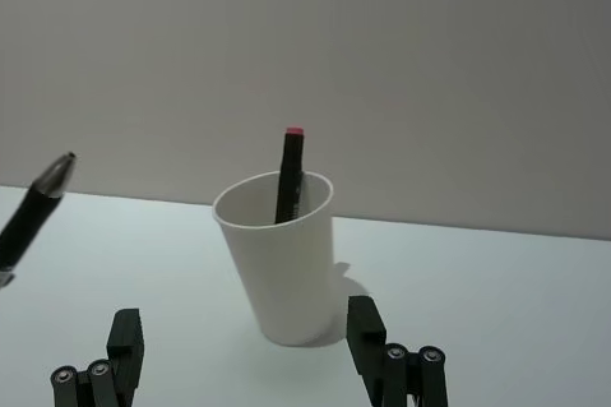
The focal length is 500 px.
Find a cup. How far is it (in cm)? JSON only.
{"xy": [282, 260], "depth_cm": 33.6}
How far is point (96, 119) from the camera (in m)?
0.676
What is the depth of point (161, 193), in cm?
67.4
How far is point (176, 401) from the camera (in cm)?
37.5
